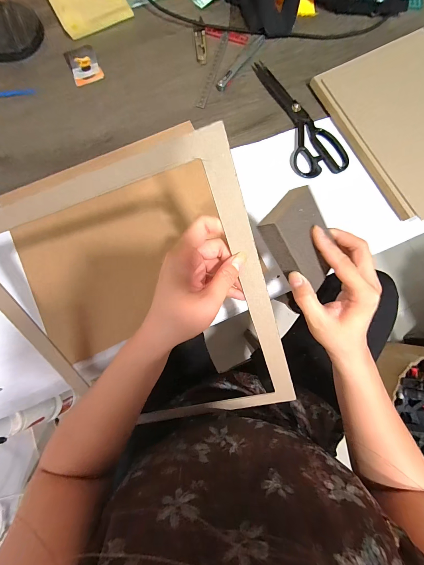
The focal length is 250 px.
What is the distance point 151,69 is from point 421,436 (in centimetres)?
121.6

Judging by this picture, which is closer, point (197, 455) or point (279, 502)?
point (279, 502)

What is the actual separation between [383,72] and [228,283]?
1.621 feet

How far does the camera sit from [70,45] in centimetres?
45.6

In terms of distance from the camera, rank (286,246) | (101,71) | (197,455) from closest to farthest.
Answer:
(286,246), (197,455), (101,71)

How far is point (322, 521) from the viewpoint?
0.714 feet

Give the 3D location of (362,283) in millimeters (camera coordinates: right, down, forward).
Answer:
(148, 1, 248)

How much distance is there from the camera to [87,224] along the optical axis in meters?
0.403

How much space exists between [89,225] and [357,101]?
0.495 metres

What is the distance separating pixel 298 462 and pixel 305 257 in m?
0.220

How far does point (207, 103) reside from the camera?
43.9 cm

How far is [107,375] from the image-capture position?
0.865ft

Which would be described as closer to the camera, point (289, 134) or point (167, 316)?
point (167, 316)

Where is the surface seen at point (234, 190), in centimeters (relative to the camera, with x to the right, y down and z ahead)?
(1.9, -8.0, 22.0)

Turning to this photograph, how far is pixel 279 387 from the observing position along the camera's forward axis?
1.085ft

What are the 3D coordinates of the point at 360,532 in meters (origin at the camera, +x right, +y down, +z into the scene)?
(0.123, 0.207, 0.210)

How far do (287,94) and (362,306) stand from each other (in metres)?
0.401

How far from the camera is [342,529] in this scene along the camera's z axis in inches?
8.37

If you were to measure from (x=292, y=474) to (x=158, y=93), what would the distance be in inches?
22.95

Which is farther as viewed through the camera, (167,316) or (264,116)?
(264,116)

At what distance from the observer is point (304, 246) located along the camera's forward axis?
263 millimetres

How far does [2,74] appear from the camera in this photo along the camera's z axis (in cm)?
43.9

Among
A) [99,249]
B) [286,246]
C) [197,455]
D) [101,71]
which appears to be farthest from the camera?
[101,71]
